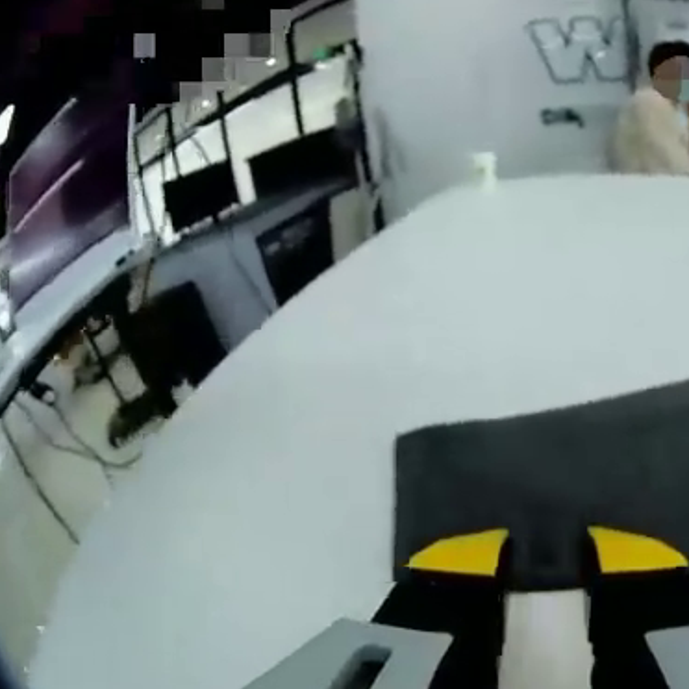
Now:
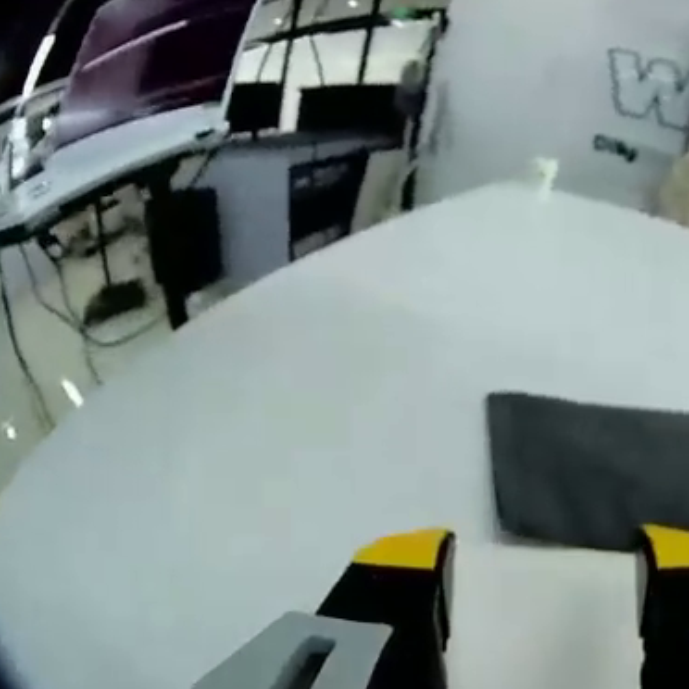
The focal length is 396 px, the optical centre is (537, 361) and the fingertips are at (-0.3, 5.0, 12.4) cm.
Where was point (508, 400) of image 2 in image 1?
[421, 438]
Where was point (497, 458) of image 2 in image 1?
[400, 516]
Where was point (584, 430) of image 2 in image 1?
[502, 450]
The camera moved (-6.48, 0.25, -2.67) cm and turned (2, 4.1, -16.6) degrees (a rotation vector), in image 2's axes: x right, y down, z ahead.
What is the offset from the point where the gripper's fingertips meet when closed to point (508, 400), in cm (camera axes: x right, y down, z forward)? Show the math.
In image 1: (421, 438)
Lens distortion: small
With the camera's turn undone = (421, 438) rotated by (-2, -4.1, 16.6) degrees = (369, 413)
Shift in x = 369 - 508 = -139 px
Pixels from centre = 369 - 537 = -168 px
Depth = (focal length · move right - pixels from centre · move ahead) / shift = (396 · (-6.48) - (-168) · (-2.67)) / (-139) = (-2566.08 - 448.56) / (-139) = -3014.64 / (-139) = 21.7 cm
Right of the camera = (x - centre x) · depth / focal length = (508 - 537) · 21.7 / 396 = -1.6 cm
Down from the camera = (y - centre y) · depth / focal length = (400 - 361) · 21.7 / 396 = 2.1 cm
From the fingertips = (right, down, depth) - fingertips = (-1.6, 2.1, 21.7) - (-0.3, 5.0, 12.4) = (-1.3, -2.9, 9.3) cm
Is that point where the fingertips would close? no
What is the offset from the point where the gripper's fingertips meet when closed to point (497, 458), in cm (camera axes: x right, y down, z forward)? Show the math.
In image 1: (400, 516)
Lens distortion: significant, but it mostly cancels in the depth
With the camera's turn undone = (400, 516) rotated by (-2, -4.1, 16.6) degrees = (323, 485)
Shift in x = 323 - 497 = -174 px
Pixels from centre = 323 - 537 = -214 px
Depth = (focal length · move right - pixels from centre · move ahead) / shift = (396 · (-6.48) - (-214) · (-2.67)) / (-174) = (-2566.08 - 571.38) / (-174) = -3137.46 / (-174) = 18.0 cm
Right of the camera = (x - centre x) · depth / focal length = (497 - 537) · 18.0 / 396 = -1.8 cm
Down from the camera = (y - centre y) · depth / focal length = (458 - 361) · 18.0 / 396 = 4.4 cm
From the fingertips = (right, down, depth) - fingertips = (-1.8, 4.4, 18.0) - (-0.3, 5.0, 12.4) = (-1.5, -0.6, 5.6) cm
Is that point where the fingertips would close? no
